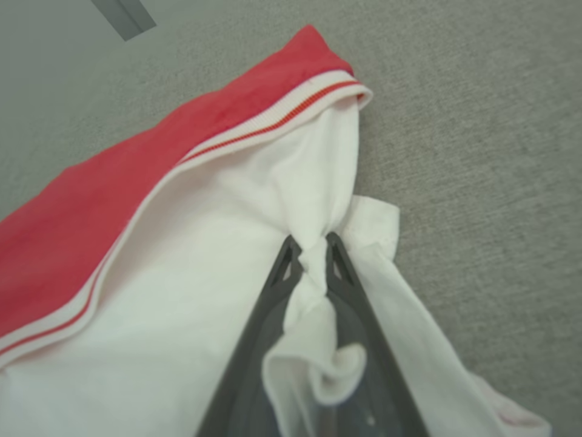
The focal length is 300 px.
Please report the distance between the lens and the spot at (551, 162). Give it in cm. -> roughly 8.9 centimeters
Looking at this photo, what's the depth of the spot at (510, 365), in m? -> roughly 0.073 meters
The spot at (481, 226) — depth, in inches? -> roughly 3.5 inches
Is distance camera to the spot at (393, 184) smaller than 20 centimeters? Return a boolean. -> true
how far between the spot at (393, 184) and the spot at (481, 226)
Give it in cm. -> roughly 3.0 centimeters
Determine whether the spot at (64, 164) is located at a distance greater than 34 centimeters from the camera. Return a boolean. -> false
